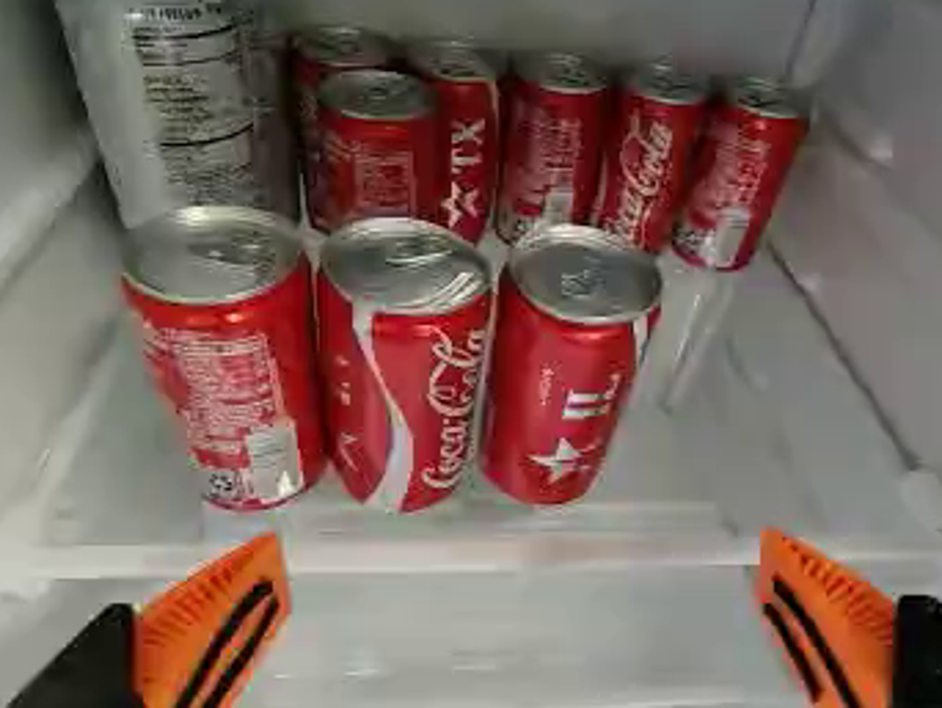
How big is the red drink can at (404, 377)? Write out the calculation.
True span ≈ 10.9 cm
Endpoints: (404, 219), (404, 511)
Apparent span = 511 - 219 = 292 px
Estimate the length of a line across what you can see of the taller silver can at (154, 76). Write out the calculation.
True span ≈ 6.2 cm
Endpoints: (84, 94), (244, 55)
Apparent span = √((244 - 84)² + (94 - 55)²) = 165 px
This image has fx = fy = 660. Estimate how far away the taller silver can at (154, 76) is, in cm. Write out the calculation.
Distance from the camera = focal length × true span / apparent span = 660 × 6.2 / 165 = 24.8 cm
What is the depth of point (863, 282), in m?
0.364
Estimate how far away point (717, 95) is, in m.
0.382
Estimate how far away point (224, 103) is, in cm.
26.6
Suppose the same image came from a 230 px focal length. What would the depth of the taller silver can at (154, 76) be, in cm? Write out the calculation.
Distance from the camera = focal length × true span / apparent span = 230 × 6.2 / 165 = 8.6 cm
